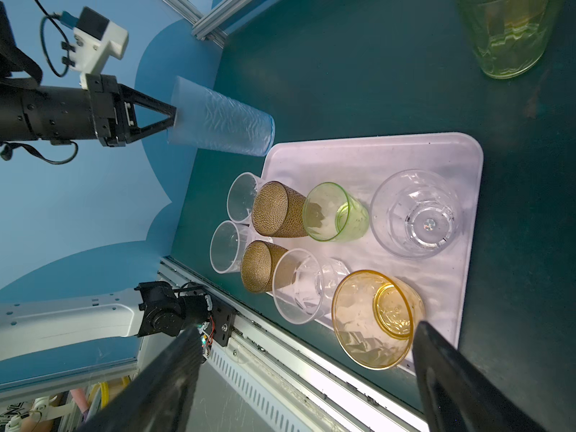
The camera is separated from the point at [32, 339] by 36.2 centimetres.
The distance from the camera to the point at [464, 87] comes out to 29.1 centimetres.
For the point at [485, 385] versus the point at [376, 264], the deeper object is the point at [376, 264].
The depth of the point at [337, 15] is 47.1 centimetres.
The distance of the point at [462, 248] from the point at [32, 339] is about 56.5 centimetres.
The depth of the point at [462, 248] is 26.8 centimetres.
The point at [513, 62] lies at roughly 23.6 centimetres from the camera.
The direct distance between the point at [464, 87] and the point at [376, 264] works out to 24.5 centimetres.
